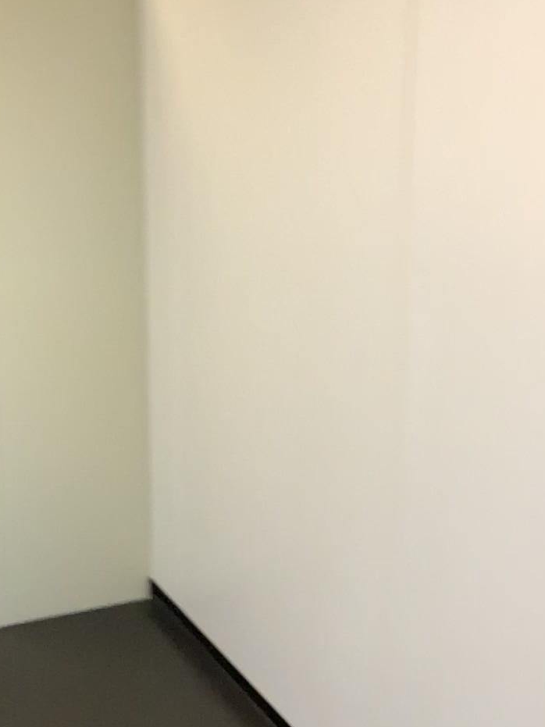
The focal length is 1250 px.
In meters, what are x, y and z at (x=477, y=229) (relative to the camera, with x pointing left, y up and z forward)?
(-0.33, 0.22, 2.03)

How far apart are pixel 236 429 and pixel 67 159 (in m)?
0.98

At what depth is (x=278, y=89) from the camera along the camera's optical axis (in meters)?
2.57

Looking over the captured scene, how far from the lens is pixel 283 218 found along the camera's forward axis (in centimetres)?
261

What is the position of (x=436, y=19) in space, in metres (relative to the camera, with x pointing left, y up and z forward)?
(-0.27, 0.56, 2.05)

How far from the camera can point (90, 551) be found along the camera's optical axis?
3713 mm

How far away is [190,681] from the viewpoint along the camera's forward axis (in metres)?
3.25

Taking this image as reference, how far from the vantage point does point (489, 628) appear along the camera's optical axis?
2124mm

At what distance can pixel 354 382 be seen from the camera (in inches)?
96.0

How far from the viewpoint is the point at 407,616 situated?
92.9 inches

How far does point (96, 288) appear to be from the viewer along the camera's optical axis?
352 centimetres

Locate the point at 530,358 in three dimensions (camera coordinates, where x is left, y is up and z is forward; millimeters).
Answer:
(-399, 7, 1949)

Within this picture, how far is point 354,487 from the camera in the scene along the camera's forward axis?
97.9 inches
